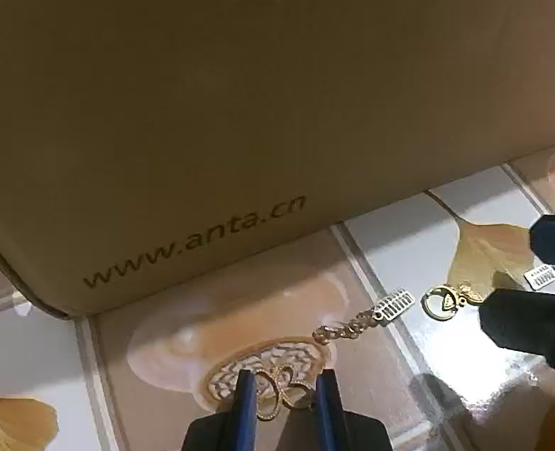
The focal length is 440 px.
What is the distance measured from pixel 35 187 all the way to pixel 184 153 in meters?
0.038

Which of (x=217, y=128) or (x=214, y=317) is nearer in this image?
(x=217, y=128)

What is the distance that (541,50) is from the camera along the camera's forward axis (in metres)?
0.132

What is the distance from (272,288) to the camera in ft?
0.490

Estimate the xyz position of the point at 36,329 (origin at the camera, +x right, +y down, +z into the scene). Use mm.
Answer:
(-87, 35, 137)

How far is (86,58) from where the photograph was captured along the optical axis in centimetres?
7.5

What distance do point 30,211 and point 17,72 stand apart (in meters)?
0.039

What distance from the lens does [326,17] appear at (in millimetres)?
92

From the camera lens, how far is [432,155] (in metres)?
0.159

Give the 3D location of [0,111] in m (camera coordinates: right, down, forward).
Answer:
(-0.056, -0.025, 0.074)

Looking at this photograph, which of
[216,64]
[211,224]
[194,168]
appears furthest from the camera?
[211,224]

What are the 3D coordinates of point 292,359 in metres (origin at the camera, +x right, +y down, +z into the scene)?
(0.005, 0.042, 0.133)

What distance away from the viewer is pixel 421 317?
14.2cm

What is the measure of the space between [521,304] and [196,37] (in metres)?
0.107

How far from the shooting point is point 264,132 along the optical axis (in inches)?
4.47

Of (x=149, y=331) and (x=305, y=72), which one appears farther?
(x=149, y=331)

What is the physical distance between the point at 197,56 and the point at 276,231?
0.255ft

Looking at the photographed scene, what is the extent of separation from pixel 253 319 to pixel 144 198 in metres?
0.056

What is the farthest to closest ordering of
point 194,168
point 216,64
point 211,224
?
point 211,224 → point 194,168 → point 216,64

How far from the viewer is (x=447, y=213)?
0.172m

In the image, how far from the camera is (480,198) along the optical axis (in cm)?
17.7

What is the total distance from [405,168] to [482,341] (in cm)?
6.9

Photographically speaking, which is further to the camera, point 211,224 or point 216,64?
point 211,224
